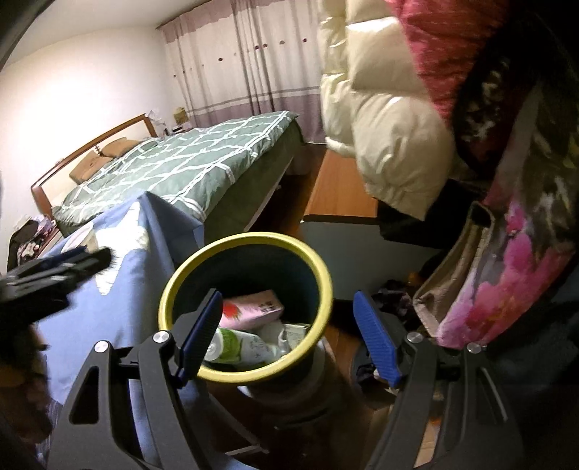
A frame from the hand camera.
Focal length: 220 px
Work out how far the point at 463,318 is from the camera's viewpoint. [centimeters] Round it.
13cm.

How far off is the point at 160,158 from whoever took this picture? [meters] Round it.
1.49m.

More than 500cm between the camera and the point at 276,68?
No.

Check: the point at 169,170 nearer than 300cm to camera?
Yes.

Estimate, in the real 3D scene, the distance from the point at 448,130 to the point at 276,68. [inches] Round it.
113in.

